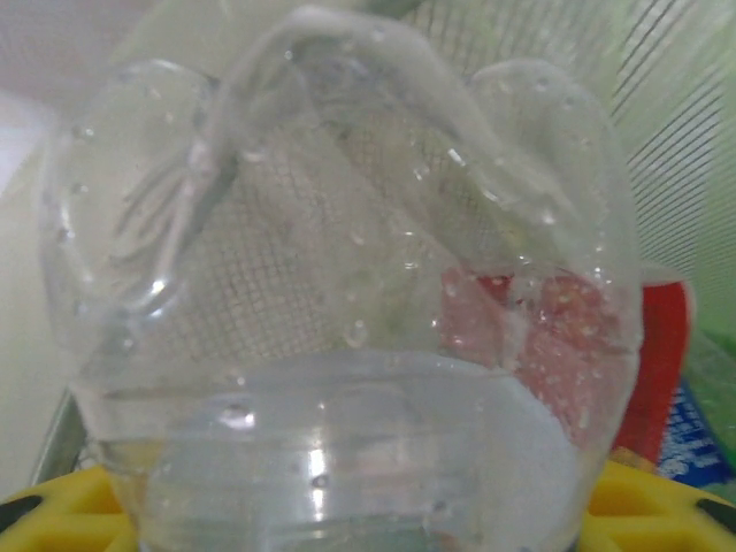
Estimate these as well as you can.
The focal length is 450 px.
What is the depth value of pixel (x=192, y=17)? Maybe 229 millimetres.
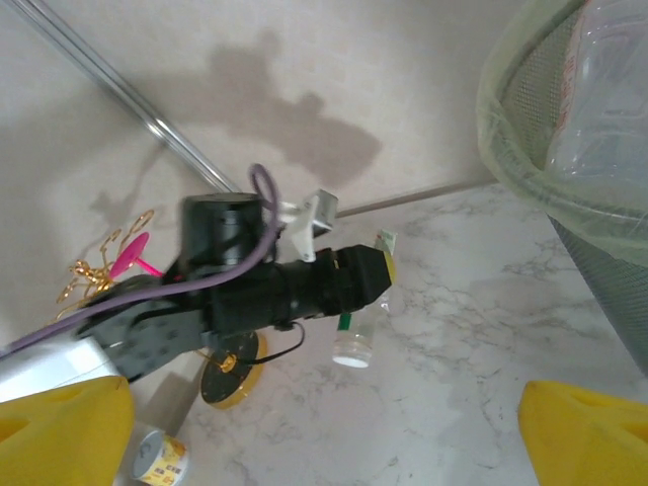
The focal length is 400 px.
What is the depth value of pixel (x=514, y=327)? Maybe 460 millimetres.
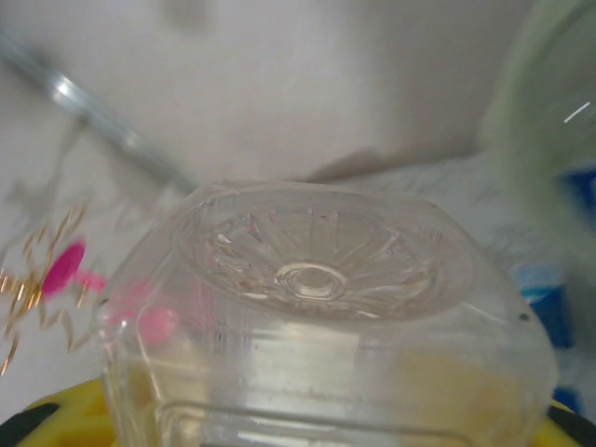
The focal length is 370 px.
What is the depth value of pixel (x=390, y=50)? Maybe 465 millimetres.
